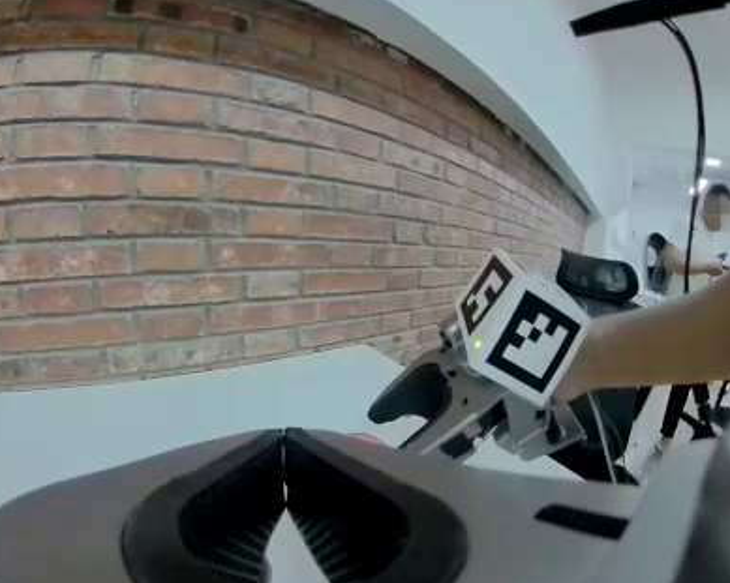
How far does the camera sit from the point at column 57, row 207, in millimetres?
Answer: 239 mm.
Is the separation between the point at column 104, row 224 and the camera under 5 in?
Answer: No.
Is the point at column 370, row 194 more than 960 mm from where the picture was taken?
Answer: No.
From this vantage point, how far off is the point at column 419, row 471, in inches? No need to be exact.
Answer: 3 in.
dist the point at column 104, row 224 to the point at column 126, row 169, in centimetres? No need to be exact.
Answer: 9 cm.
